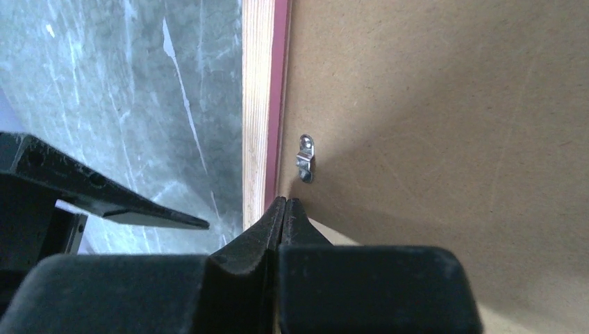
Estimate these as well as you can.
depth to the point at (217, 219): 0.235 meters
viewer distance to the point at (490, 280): 0.103 meters
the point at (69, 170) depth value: 0.159 meters
